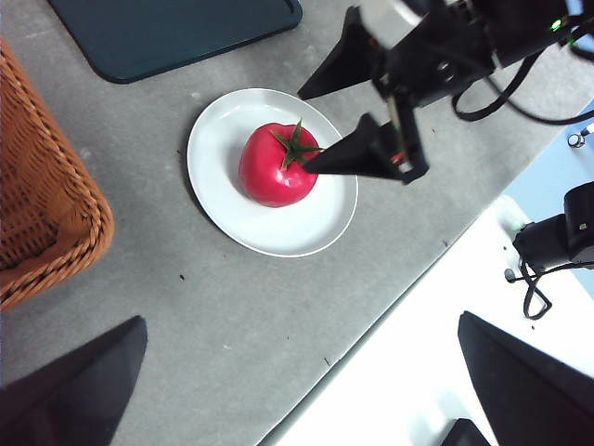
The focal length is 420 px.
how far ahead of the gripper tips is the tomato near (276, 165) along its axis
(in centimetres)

Around 26.9 centimetres to go.

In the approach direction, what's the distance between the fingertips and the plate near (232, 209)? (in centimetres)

28.6 centimetres from the fingertips.

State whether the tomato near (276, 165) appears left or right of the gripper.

Left, no doubt.

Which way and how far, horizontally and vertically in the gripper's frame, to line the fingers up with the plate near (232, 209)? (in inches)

Shift 2.8 inches to the left and 2.4 inches down.

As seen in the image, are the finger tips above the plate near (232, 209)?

No.

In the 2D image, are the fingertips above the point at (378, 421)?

Yes.

